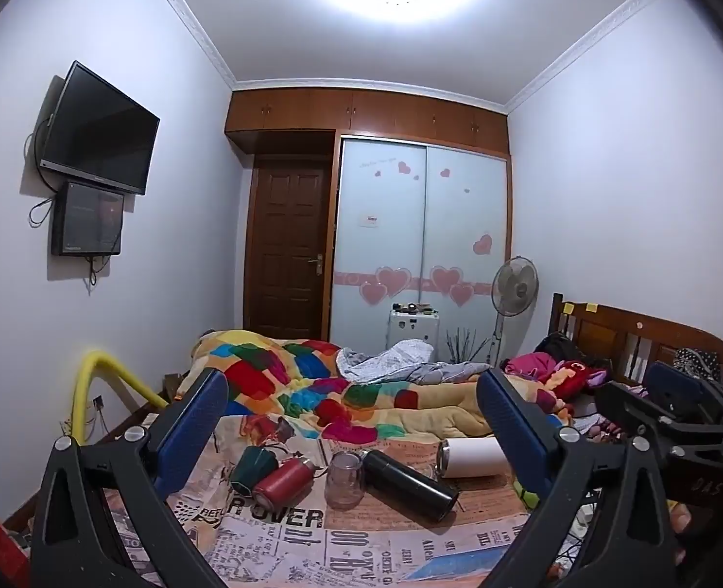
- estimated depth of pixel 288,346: 1354 millimeters
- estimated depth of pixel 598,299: 1274 millimeters
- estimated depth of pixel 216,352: 991 millimeters
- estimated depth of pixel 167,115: 1290 millimeters
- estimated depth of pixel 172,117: 1355 millimeters
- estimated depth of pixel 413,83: 2092 millimeters
